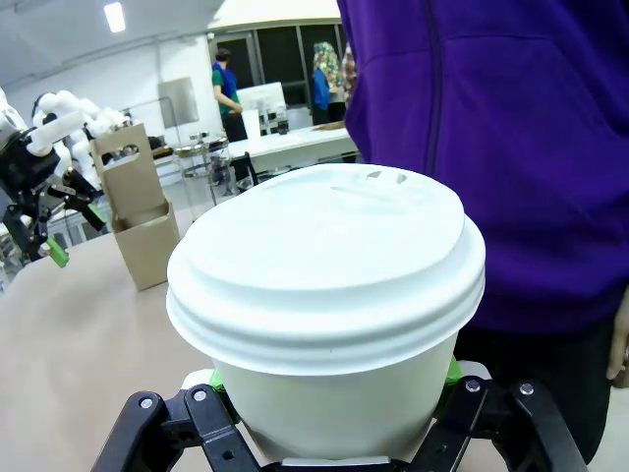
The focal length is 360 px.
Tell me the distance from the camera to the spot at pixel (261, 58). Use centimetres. 592.9 centimeters
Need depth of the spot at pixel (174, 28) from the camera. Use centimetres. 478.4 centimeters
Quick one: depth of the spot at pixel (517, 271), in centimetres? 23.1 centimeters
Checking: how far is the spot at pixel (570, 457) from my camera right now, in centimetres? 5.9 centimeters
